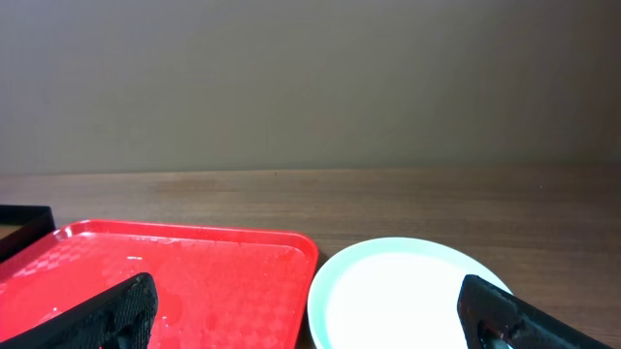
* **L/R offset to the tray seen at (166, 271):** 17.5 cm to the left.
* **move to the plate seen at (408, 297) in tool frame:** 10.1 cm to the right, then 17.6 cm down, then 16.7 cm forward.
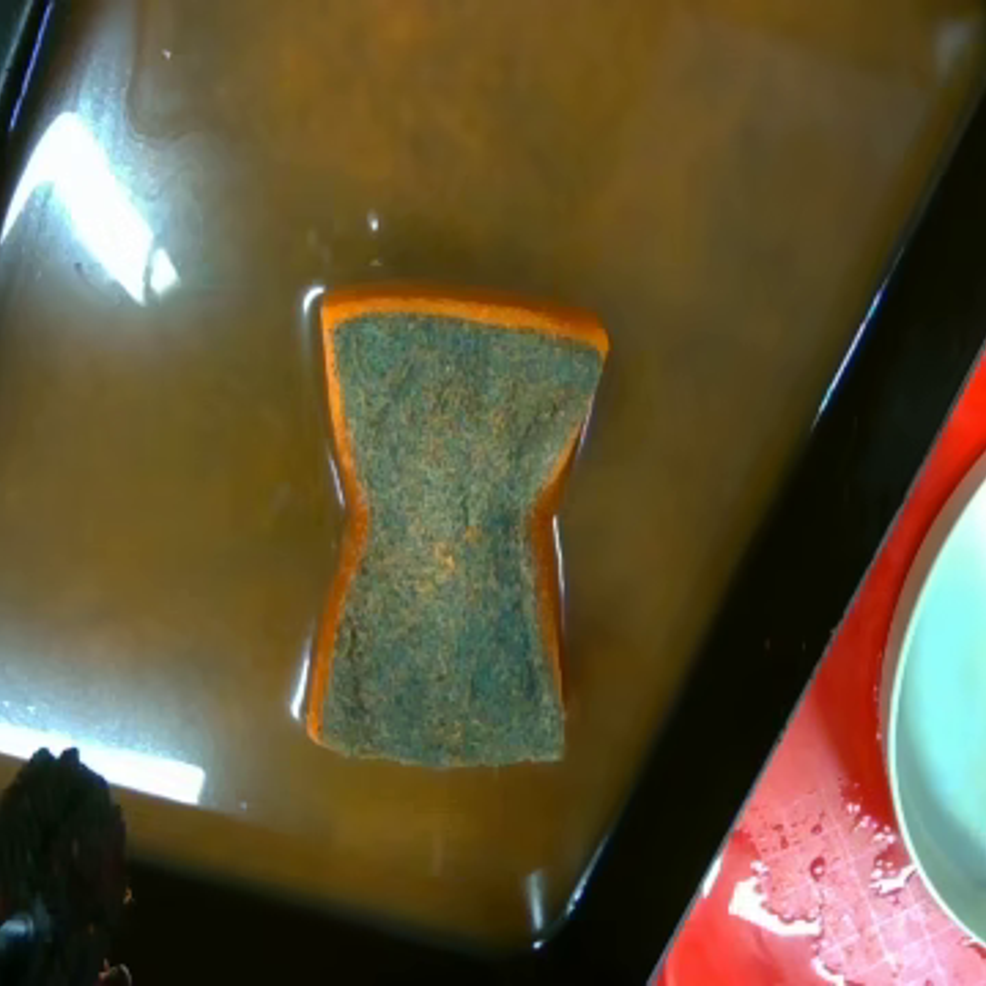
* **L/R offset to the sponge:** 1.9 cm to the left.
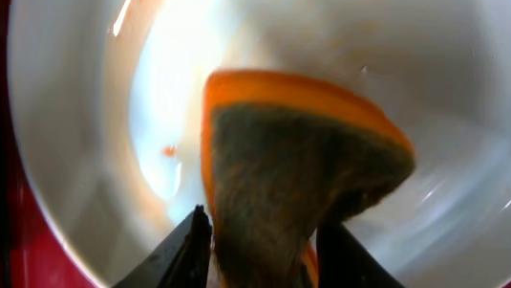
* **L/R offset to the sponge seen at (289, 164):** 0.9 cm to the right.
